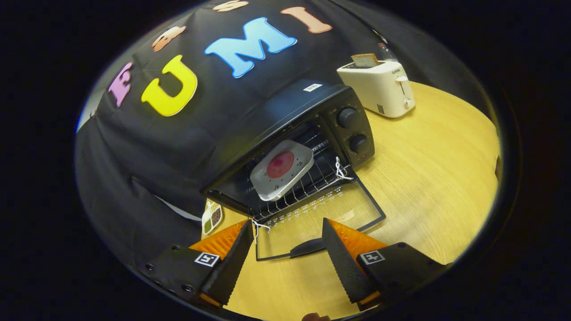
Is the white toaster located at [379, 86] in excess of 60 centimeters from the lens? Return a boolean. false
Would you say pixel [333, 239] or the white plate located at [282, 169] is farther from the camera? the white plate located at [282, 169]
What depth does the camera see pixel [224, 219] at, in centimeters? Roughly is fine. 42 centimeters
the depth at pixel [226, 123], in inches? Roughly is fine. 22 inches
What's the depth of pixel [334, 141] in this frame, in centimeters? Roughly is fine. 22 centimeters
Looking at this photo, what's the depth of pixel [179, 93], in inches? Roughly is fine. 17 inches
